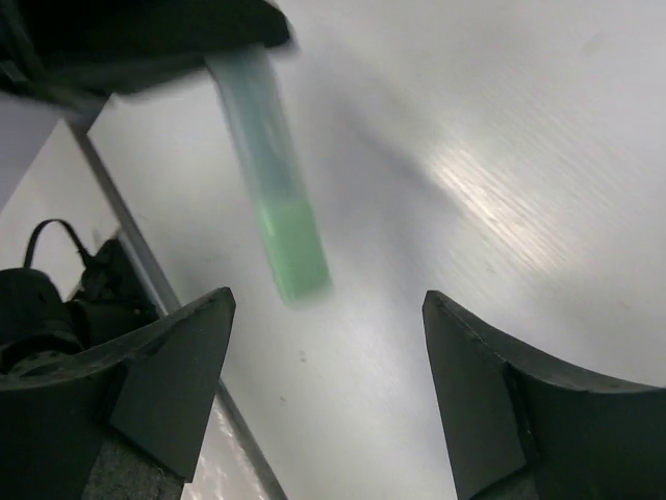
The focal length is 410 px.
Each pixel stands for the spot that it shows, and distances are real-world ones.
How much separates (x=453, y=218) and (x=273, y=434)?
0.225m

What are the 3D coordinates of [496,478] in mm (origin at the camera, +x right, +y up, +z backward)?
(31, -46, -81)

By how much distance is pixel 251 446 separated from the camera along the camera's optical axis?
0.343 meters

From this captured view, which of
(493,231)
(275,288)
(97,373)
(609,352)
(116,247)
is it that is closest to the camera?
(97,373)

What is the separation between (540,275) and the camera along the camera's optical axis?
0.253m

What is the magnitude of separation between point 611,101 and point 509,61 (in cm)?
6.9

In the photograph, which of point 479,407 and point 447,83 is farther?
point 447,83

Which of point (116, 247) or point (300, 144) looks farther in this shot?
point (116, 247)

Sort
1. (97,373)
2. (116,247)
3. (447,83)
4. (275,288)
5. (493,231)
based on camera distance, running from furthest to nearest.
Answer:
(116,247)
(275,288)
(447,83)
(493,231)
(97,373)

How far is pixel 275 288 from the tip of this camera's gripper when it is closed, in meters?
0.203

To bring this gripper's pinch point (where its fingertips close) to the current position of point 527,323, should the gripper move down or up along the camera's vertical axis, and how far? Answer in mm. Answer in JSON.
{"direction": "down", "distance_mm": 29}

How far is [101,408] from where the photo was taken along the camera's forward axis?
0.233ft

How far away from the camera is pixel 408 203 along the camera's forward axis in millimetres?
297

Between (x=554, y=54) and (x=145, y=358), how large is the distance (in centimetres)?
29.0

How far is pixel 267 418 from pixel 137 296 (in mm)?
187

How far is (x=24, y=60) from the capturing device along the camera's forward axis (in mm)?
125

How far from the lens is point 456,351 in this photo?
108mm

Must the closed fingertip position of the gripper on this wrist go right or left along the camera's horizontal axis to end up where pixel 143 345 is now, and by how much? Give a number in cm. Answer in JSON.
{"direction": "left", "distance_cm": 3.9}

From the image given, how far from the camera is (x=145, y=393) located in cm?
8.6

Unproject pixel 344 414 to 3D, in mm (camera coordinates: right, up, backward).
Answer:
(2, -125, -305)

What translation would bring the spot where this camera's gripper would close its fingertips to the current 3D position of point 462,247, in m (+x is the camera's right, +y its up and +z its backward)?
(0.087, 0.019, -0.127)

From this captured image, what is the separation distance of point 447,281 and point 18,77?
0.244m

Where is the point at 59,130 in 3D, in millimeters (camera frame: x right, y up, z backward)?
(-358, 147, -512)

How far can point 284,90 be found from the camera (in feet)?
1.179

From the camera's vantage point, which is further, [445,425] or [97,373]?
[445,425]

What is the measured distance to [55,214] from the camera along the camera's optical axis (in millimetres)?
501

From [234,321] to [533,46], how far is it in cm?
31.3
